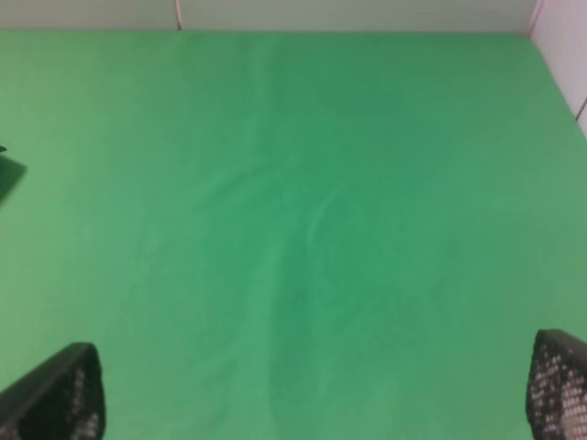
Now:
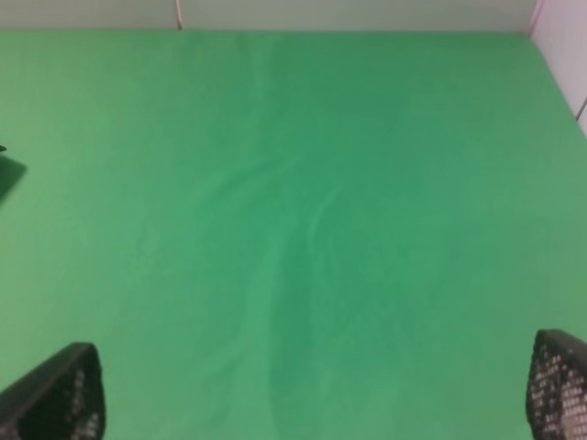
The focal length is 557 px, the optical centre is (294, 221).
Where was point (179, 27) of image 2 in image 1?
[178, 28]
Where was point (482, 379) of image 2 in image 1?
[483, 379]
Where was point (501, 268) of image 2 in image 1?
[501, 268]
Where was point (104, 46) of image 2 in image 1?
[103, 46]
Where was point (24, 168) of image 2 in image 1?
[24, 168]
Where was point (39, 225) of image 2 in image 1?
[39, 226]
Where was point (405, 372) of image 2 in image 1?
[406, 372]
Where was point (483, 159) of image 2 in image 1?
[483, 160]
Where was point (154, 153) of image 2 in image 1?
[154, 153]
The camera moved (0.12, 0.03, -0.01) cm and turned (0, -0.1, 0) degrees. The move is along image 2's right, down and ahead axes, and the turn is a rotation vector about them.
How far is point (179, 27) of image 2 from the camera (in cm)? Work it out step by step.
In image 1: (178, 28)
Lens distortion: small
With the camera's turn undone = (178, 28) rotated by (0, 0.1, 0) degrees = (179, 28)
Disparity in y = 28 − 27 = 1 px, too small to triangulate
Depth ≈ 64.9 cm
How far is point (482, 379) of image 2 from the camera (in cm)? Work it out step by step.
In image 1: (483, 379)
Lens distortion: small
With the camera's turn undone = (483, 379) rotated by (0, 0.1, 0) degrees = (484, 379)
Disparity in x = 484 − 482 = 2 px, too small to triangulate
Depth ≈ 39.4 cm
